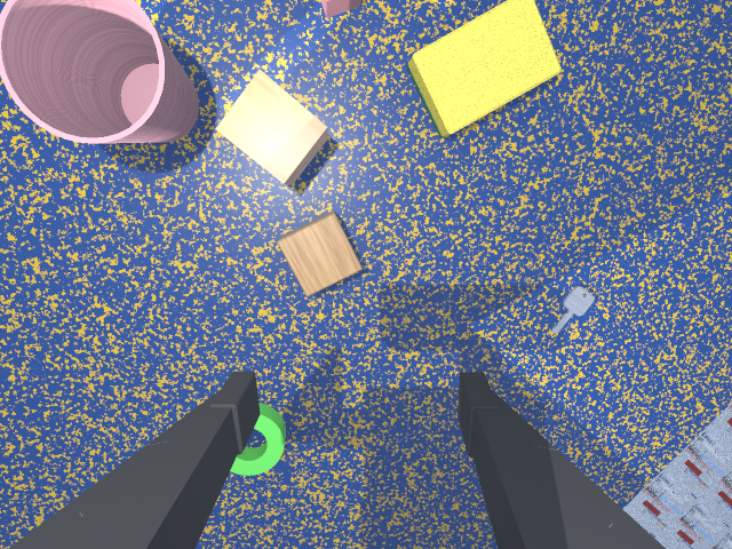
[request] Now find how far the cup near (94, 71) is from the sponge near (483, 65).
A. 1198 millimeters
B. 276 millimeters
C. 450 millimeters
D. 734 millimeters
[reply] B.
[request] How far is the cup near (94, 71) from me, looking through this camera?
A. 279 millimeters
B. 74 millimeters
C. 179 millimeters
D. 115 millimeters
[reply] A.
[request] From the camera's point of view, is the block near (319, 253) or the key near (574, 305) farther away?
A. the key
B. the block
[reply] A.
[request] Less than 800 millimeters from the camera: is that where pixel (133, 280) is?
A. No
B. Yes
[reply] B.
